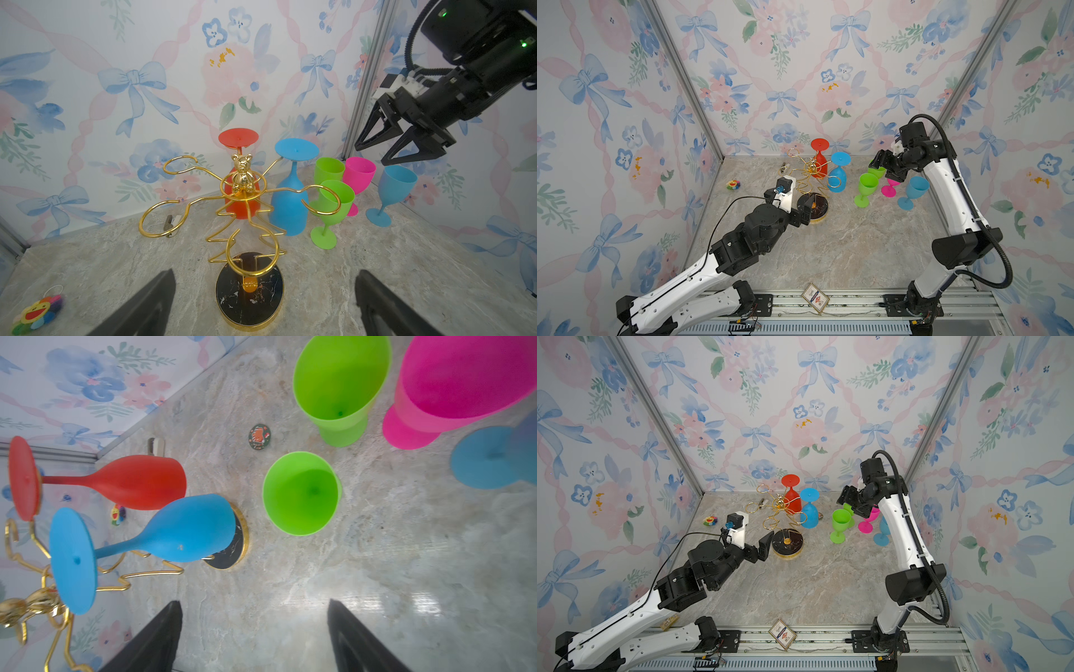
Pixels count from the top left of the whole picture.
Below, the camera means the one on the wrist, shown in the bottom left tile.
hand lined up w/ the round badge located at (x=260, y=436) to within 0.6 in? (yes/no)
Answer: no
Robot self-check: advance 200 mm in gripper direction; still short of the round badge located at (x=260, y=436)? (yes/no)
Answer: yes
